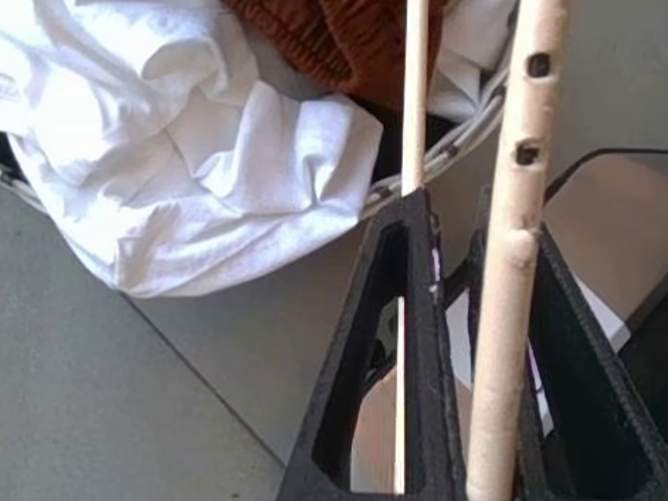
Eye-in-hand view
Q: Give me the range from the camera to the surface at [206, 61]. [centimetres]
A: 43.4 centimetres
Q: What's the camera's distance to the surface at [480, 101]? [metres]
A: 0.509 metres
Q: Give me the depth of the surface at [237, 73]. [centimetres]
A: 45.3 centimetres
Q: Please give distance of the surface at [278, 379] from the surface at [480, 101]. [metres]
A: 0.374 metres
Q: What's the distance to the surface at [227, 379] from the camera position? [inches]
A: 31.4 inches
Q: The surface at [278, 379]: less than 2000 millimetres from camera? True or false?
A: true
